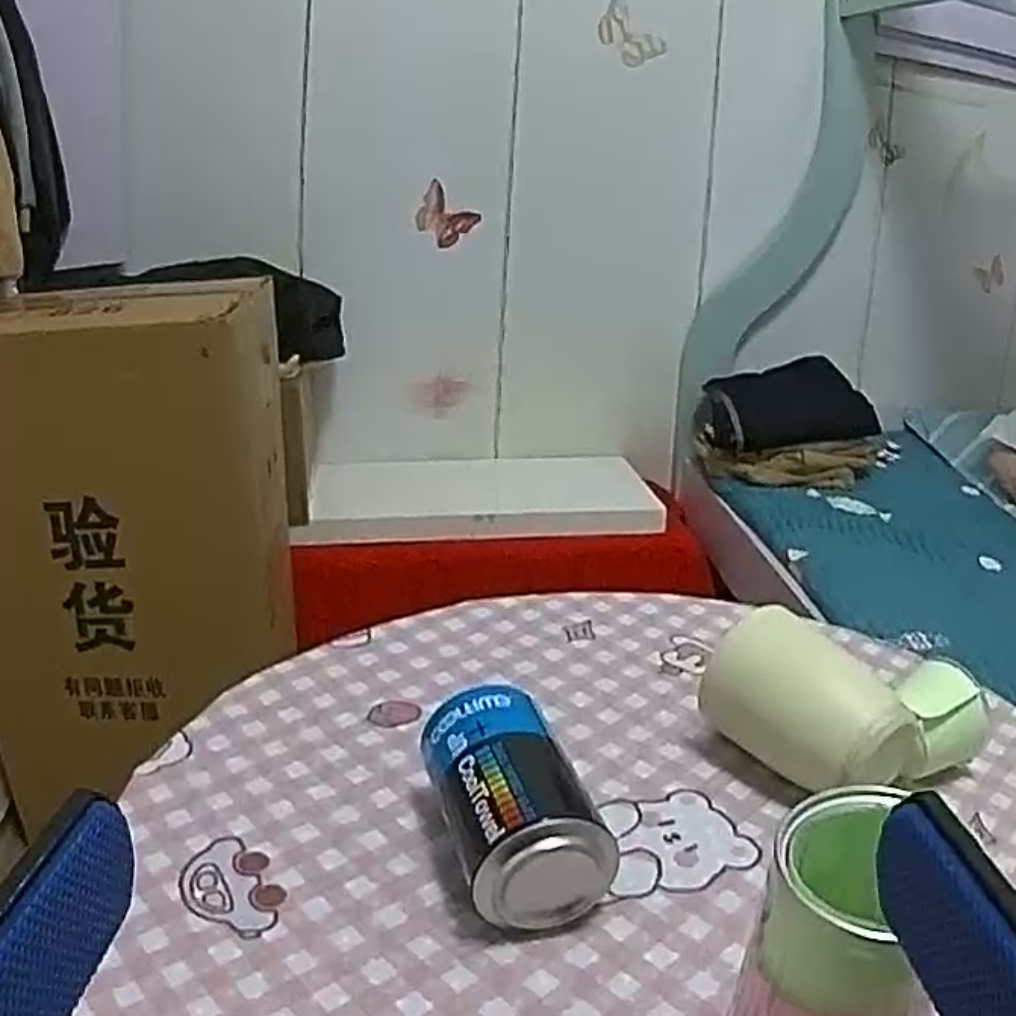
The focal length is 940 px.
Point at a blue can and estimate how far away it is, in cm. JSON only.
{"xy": [536, 850], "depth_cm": 36.3}
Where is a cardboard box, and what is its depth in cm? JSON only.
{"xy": [99, 433], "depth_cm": 107.2}
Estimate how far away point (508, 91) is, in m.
1.63
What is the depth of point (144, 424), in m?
1.07
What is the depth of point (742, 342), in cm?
186.4
